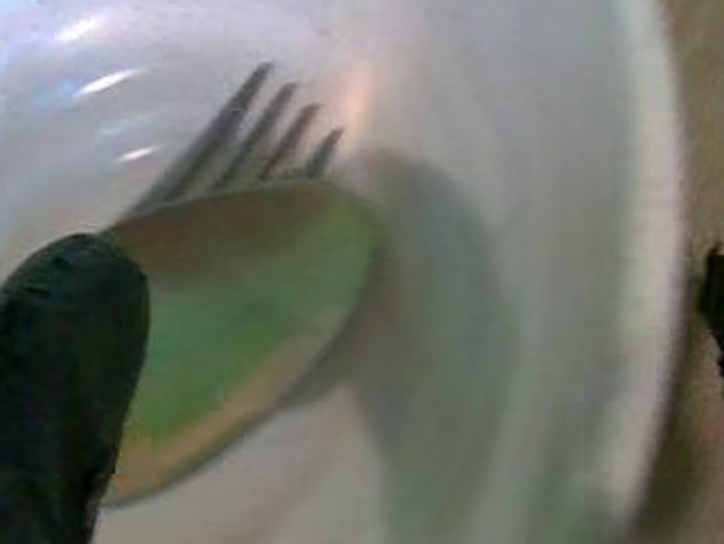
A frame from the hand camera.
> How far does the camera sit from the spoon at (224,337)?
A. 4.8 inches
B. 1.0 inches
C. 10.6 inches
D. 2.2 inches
A
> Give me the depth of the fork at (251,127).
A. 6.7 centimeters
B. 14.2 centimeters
B
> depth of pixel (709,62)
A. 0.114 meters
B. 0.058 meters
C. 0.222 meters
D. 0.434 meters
A
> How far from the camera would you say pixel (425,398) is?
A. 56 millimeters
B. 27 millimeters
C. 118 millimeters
C
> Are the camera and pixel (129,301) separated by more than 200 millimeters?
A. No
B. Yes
A
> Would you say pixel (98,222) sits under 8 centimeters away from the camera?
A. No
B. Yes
A
